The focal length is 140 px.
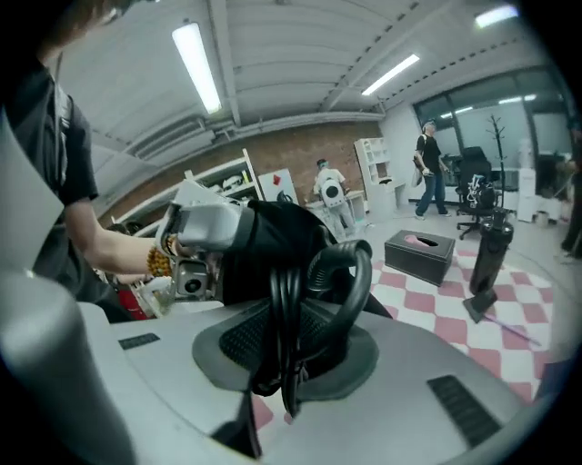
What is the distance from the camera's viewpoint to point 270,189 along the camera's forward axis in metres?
2.28

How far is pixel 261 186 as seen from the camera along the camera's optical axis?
7.358 ft

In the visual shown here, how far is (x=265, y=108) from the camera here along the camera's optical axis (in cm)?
215.5

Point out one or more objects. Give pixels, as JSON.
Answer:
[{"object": "bag", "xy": [274, 241]}]

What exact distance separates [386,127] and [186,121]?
184.62 inches

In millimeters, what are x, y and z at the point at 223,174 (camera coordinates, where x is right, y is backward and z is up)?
(-1250, -2368, 1072)

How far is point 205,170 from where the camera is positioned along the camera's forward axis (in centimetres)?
254.4

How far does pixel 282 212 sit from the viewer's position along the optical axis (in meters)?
0.08

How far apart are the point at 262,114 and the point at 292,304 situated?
3.38 m

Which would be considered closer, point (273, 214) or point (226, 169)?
point (273, 214)

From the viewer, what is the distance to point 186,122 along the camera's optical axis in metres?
1.53

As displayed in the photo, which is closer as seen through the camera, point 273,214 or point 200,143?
point 273,214

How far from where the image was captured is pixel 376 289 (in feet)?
1.17

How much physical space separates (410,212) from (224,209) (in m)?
3.86

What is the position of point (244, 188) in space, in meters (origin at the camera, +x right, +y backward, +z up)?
(-0.748, -2.180, 0.712)

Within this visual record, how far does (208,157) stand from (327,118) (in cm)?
278.8

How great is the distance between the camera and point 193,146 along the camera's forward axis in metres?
2.11

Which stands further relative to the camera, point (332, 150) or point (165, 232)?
point (332, 150)
